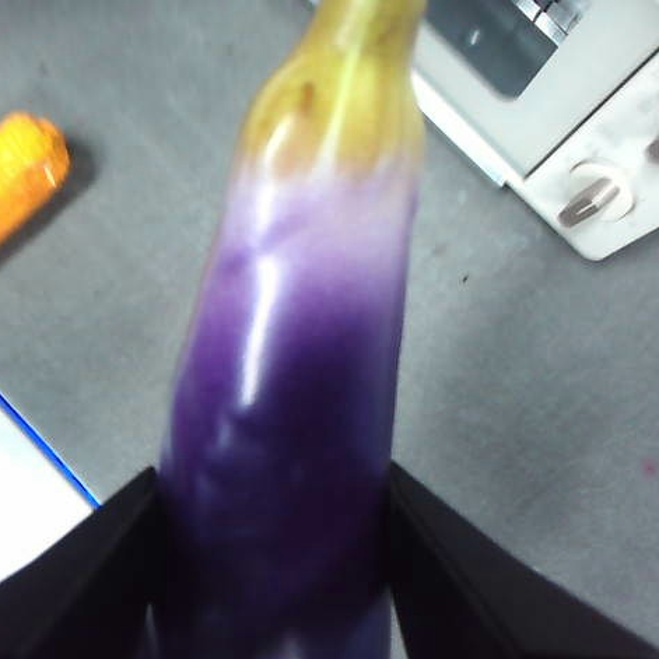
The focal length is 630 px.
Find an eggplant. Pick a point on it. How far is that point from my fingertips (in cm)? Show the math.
Where the fingertips would meet: pixel (272, 485), depth: about 12.3 cm
Eggplant: pixel (276, 455), depth: about 9.5 cm
Forward = object depth - fingertip depth = 9.5 - 12.3 = -2.8 cm
Right of the fingertips: about 0.0 cm
Down from the fingertips: about -1.1 cm
Straight-line distance = sqrt(forward^2 + right^2 + down^2) = sqrt((-2.8)^2 + 0.0^2 + (-1.1)^2) = 3.0 cm
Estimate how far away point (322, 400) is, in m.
0.096
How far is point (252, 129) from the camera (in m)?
0.102
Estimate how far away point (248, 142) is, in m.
0.102
